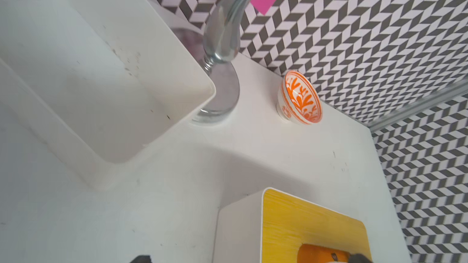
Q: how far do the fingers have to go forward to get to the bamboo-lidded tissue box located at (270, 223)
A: Around 9.2cm to go.
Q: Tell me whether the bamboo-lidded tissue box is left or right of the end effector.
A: My answer: right.
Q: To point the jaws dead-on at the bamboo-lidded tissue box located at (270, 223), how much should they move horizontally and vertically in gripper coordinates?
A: Shift 3.0cm right and 7.4cm down.
